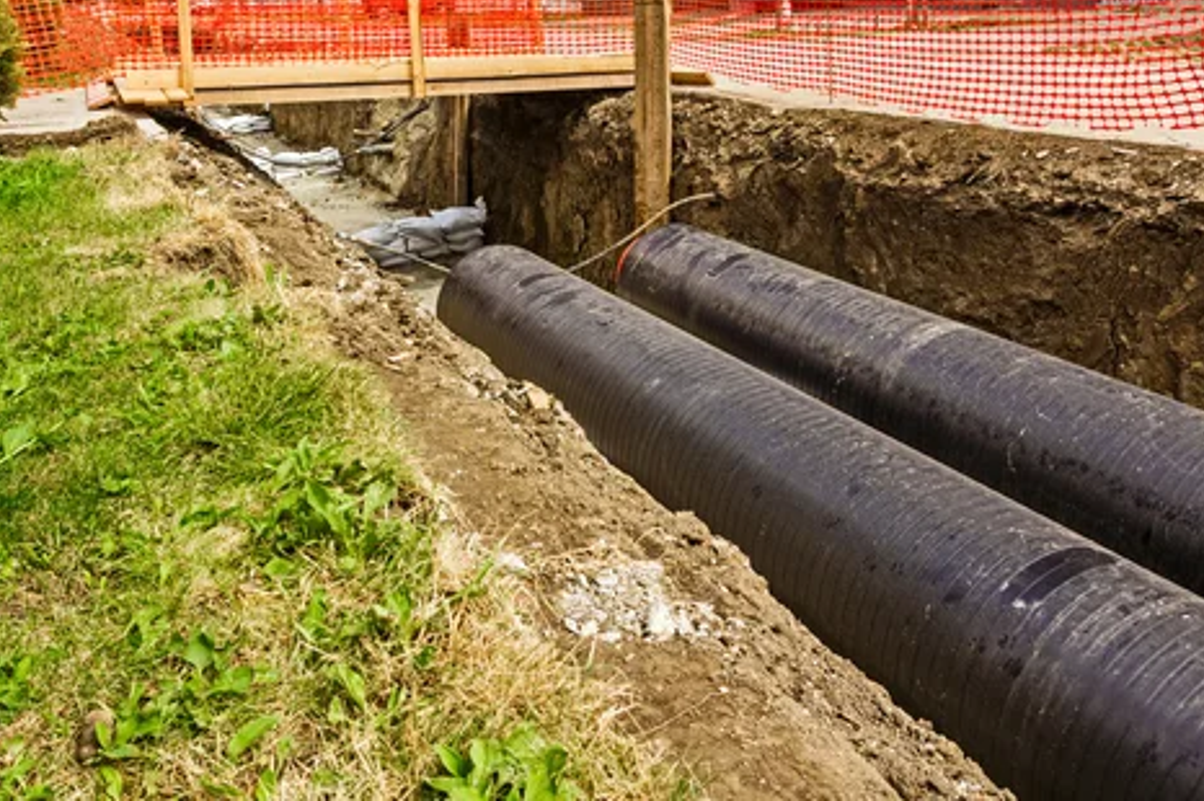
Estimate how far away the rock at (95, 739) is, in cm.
190.7
